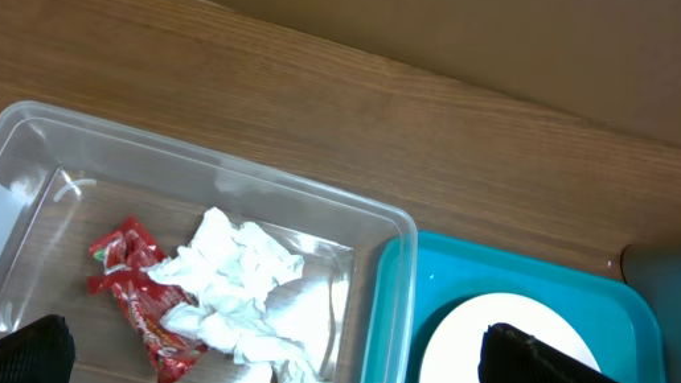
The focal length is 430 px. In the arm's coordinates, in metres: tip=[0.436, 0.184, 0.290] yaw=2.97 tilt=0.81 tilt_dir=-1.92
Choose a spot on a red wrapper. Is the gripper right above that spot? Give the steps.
Red wrapper: pixel (127, 251)
Spot straight below the gripper: (213, 338)
Gap right in the image ~ -0.074 m
Gap up in the image ~ 0.066 m
Image right, in the arm's axes = (cos(yaw), sin(yaw)) = (cos(2.97), sin(2.97)) = (-0.985, 0.171)
Image up, in the arm's axes = (-sin(yaw), cos(yaw)) = (-0.171, -0.985)
Move = gap right * image right + gap up * image up = -0.074 * (-0.985, 0.171) + 0.066 * (-0.171, -0.985) = (0.062, -0.078) m
Target = tip + move = (0.436, 0.184) + (0.062, -0.078) = (0.498, 0.106) m
Distance to move = sqrt(0.062**2 + (-0.078)**2) = 0.100 m
Lined up (within 0.02 m)? 0.100 >= 0.02, so no
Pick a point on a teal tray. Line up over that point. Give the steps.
Teal tray: pixel (466, 270)
Spot straight below the gripper: (213, 338)
Gap right in the image ~ 0.251 m
Gap up in the image ~ 0.068 m
Image right, in the arm's axes = (cos(yaw), sin(yaw)) = (cos(2.97), sin(2.97)) = (-0.985, 0.171)
Image up, in the arm's axes = (-sin(yaw), cos(yaw)) = (-0.171, -0.985)
Move = gap right * image right + gap up * image up = 0.251 * (-0.985, 0.171) + 0.068 * (-0.171, -0.985) = (-0.259, -0.024) m
Target = tip + move = (0.436, 0.184) + (-0.259, -0.024) = (0.177, 0.160) m
Distance to move = sqrt((-0.259)**2 + (-0.024)**2) = 0.260 m
Lined up before the move (within 0.02 m)? 0.260 >= 0.02, so no
